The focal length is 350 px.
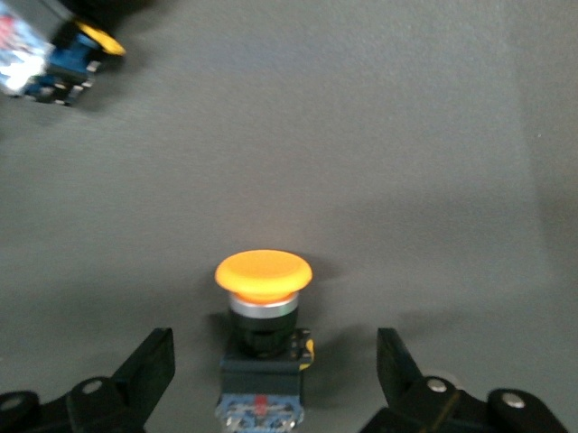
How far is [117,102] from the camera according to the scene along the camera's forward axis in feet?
0.503

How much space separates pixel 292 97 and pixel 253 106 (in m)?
0.018

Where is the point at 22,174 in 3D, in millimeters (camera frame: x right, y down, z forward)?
(-123, -20, 158)

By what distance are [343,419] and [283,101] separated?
0.531 ft

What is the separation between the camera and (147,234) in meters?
0.163

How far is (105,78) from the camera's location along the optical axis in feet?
0.498

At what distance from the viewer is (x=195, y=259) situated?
16.6 cm

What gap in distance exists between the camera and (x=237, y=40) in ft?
0.490

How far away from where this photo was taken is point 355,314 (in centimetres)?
17.1

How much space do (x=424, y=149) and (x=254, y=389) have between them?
0.129 meters

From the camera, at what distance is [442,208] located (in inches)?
6.40

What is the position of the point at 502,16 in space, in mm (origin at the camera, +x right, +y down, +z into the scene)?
(91, -86, 149)

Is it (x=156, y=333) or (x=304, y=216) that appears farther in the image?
(x=304, y=216)

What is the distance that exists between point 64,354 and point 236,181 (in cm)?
12.3

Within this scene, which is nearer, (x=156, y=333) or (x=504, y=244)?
(x=156, y=333)

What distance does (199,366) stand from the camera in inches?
6.91

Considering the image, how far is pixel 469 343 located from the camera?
174 mm

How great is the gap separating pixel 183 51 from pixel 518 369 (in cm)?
22.3

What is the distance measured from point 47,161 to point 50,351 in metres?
0.094

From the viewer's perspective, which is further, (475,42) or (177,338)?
(177,338)

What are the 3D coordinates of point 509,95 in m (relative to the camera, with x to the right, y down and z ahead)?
(0.097, -0.055, 0.154)
